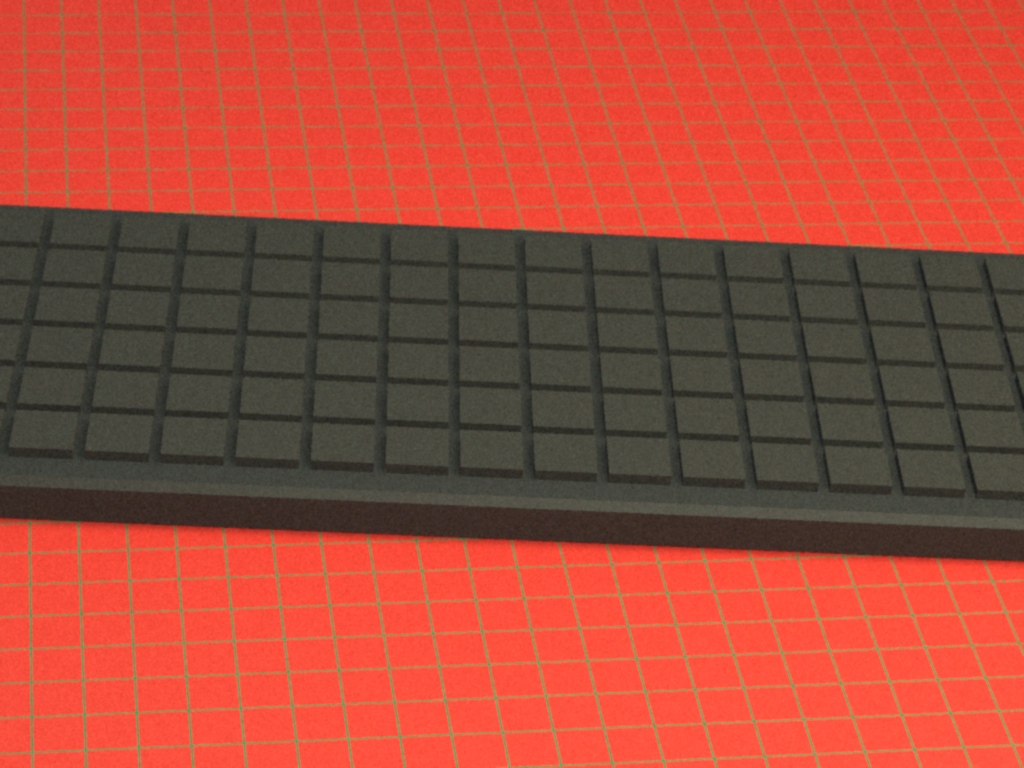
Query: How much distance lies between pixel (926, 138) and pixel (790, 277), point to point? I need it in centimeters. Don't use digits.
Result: twelve centimetres
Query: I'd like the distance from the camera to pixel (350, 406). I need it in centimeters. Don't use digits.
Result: seventy-six centimetres
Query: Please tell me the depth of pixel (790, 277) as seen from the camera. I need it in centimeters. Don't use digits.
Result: eighty-three centimetres
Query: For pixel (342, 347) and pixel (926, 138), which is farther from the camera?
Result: pixel (926, 138)
